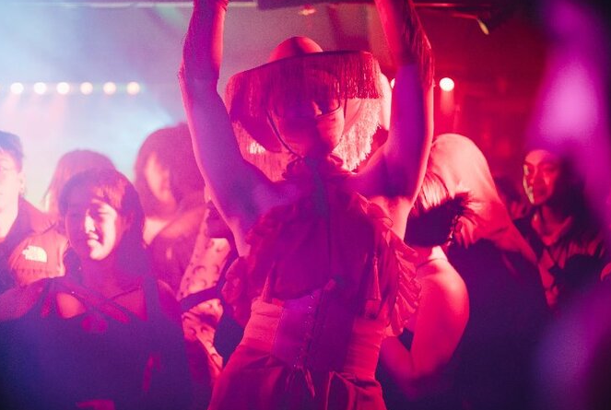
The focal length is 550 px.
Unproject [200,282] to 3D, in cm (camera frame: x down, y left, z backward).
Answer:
(40, 54, -287)

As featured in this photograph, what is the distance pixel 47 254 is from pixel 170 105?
42.5 inches

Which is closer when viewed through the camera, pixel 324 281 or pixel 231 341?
pixel 324 281

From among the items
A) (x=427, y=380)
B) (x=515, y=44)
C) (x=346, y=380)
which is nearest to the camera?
(x=346, y=380)

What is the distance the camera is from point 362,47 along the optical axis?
3711mm

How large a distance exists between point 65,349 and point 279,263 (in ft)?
4.59

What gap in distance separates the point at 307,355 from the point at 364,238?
52 centimetres

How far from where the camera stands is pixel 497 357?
8.87 feet

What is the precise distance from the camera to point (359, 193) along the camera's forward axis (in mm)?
2384

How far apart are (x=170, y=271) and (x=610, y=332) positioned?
230cm

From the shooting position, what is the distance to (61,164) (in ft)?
10.7

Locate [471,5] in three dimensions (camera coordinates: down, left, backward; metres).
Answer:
(-1.12, -0.93, -3.04)

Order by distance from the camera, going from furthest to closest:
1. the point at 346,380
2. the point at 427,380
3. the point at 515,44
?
the point at 515,44, the point at 427,380, the point at 346,380

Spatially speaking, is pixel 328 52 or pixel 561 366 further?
pixel 561 366

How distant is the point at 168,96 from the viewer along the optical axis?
10.8 feet

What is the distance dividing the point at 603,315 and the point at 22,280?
10.1 feet

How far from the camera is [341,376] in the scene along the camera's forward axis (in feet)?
7.12

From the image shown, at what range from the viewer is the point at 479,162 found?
117 inches

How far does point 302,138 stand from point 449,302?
1113mm

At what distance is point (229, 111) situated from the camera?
247cm

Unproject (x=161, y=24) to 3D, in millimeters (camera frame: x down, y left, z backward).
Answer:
(-1202, 955, -3687)

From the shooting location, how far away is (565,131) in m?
3.02

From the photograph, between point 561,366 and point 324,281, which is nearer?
point 324,281
